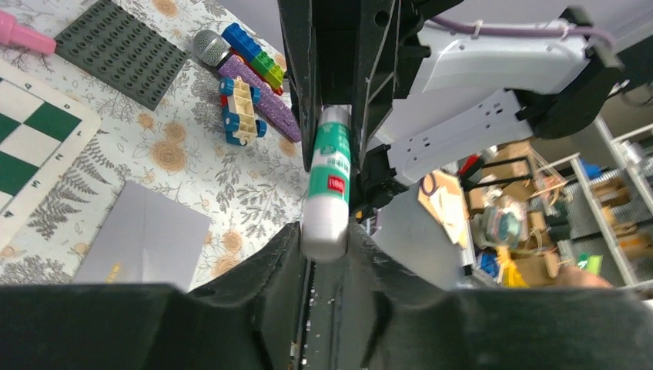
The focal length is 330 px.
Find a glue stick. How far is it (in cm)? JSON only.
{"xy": [325, 220], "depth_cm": 13.5}
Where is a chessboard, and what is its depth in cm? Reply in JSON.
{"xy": [48, 123], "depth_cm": 35.6}
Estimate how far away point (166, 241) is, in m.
0.39
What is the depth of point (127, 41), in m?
0.45
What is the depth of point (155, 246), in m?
0.38
